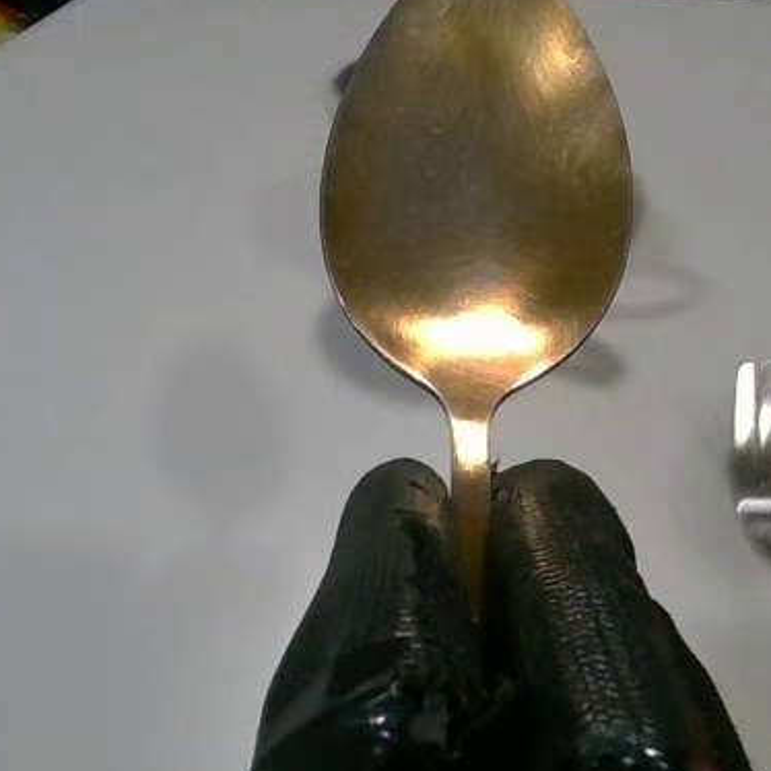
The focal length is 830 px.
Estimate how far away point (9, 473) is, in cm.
25.1
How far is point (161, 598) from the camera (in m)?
0.217
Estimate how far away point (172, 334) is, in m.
0.299
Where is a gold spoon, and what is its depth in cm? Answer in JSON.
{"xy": [477, 172], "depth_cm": 11.9}
